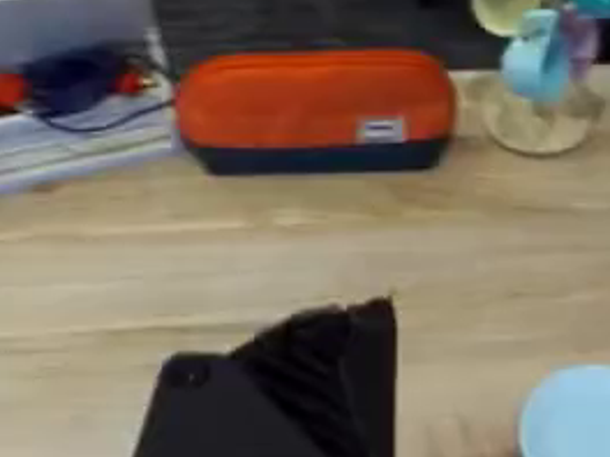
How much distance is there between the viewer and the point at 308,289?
0.663m

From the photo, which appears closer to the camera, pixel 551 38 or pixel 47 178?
pixel 551 38

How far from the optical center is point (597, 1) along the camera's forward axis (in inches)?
24.38

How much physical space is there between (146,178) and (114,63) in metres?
0.107

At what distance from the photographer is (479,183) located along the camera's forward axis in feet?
2.349

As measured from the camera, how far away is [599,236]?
0.673m

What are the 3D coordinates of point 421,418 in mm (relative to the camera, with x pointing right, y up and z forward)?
(83, -135, 587)

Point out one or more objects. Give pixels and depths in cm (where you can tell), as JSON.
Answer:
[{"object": "wire caddy", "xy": [42, 65]}, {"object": "plate", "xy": [604, 439], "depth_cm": 56.1}]

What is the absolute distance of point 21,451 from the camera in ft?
1.967

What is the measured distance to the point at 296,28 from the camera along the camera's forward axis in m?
2.219

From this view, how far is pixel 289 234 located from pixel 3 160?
258mm

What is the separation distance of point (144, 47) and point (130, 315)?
0.264 meters

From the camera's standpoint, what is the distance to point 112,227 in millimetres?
717

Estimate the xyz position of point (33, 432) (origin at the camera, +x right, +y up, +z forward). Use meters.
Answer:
(-0.188, -0.143, 0.607)

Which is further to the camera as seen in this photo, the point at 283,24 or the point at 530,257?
the point at 283,24

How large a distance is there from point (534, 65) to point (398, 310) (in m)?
0.218

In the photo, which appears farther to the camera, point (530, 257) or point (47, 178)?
point (47, 178)

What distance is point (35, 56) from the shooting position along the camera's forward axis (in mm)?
780
